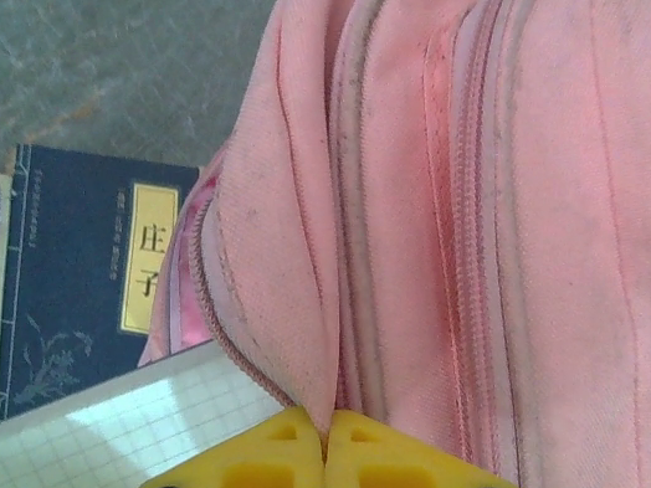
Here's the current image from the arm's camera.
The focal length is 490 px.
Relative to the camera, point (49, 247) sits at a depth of 310 mm.
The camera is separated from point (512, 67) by 120 mm.
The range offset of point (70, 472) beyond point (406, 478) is 31 mm.
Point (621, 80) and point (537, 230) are 53 mm apart.
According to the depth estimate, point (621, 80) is 133 mm from the camera.
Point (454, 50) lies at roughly 123 mm from the camera.
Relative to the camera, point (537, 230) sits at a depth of 119 mm.
